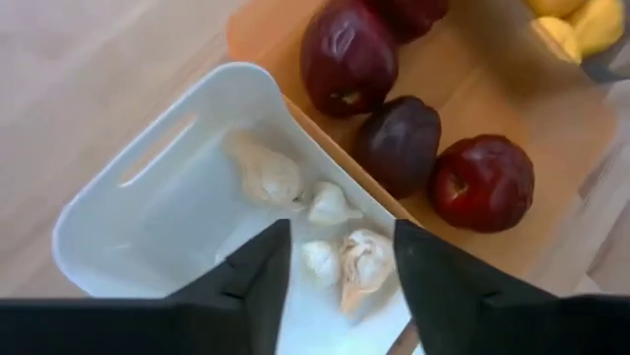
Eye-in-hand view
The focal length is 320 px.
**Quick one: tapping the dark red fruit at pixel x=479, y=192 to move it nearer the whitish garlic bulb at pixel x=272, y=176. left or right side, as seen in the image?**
right

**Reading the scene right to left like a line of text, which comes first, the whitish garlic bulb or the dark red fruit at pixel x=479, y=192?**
the dark red fruit

